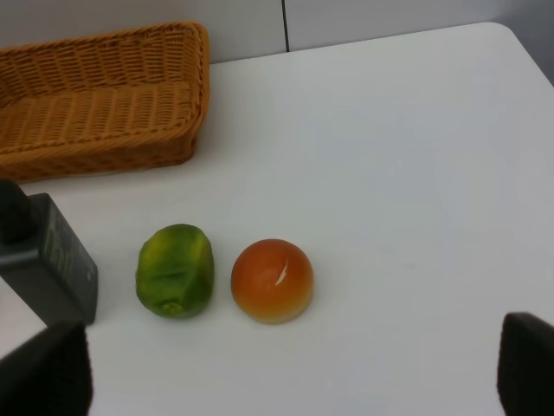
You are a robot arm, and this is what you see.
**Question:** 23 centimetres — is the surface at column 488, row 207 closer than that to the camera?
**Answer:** nope

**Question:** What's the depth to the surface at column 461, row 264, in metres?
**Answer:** 0.435 metres

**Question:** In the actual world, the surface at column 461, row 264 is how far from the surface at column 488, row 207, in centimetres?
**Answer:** 7.1 centimetres

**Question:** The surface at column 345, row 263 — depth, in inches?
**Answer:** 17.6 inches

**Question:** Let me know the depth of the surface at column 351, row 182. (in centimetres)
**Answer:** 50.9 centimetres

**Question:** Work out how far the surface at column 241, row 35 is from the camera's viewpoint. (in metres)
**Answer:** 0.654 metres

